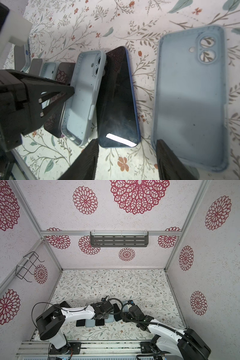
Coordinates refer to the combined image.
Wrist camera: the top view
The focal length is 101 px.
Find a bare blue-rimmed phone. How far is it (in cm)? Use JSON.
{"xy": [118, 101], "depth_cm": 15.7}
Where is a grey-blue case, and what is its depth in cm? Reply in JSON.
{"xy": [190, 93], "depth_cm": 12.5}
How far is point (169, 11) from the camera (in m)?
0.158
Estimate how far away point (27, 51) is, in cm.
34.8
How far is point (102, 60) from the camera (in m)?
0.165
